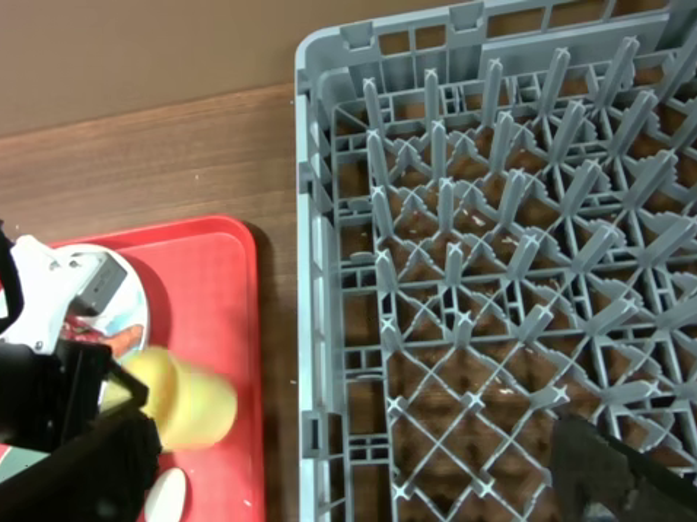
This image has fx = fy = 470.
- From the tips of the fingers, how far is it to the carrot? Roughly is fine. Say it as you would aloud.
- Forty centimetres.
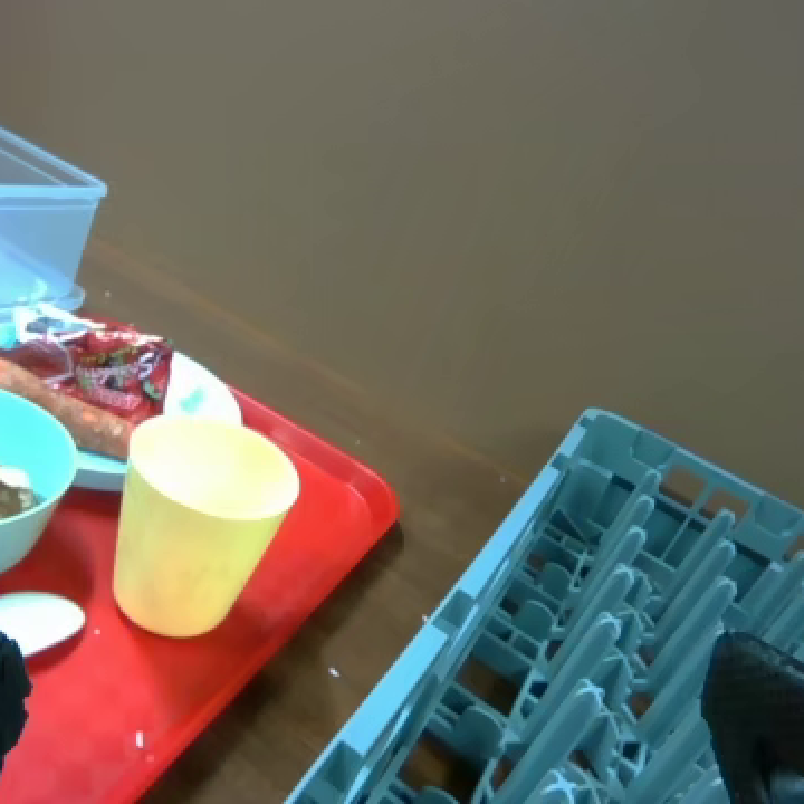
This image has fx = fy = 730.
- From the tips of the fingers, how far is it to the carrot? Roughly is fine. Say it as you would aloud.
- Thirty-six centimetres.
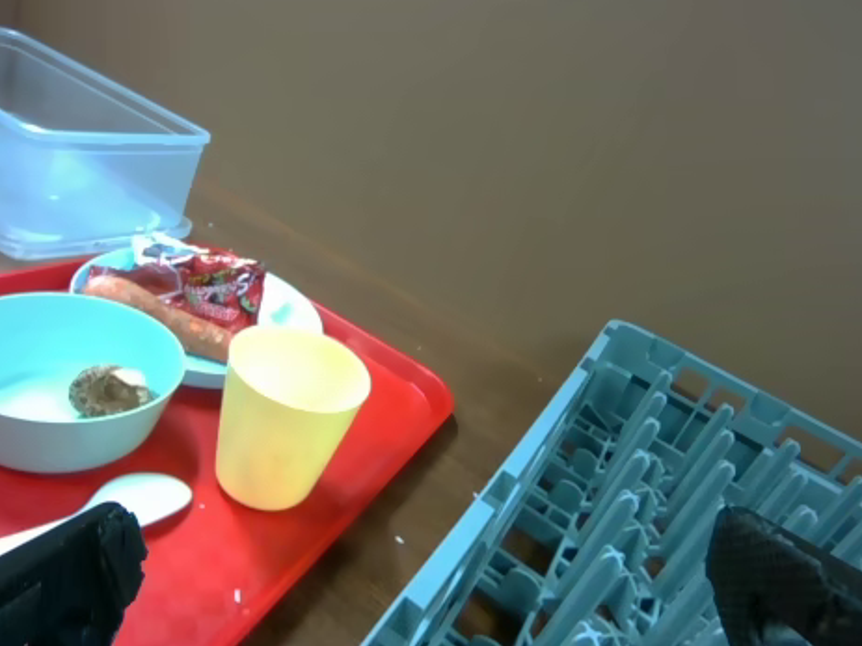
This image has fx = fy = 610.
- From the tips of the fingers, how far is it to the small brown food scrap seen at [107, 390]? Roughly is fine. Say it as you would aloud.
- Twenty-nine centimetres.
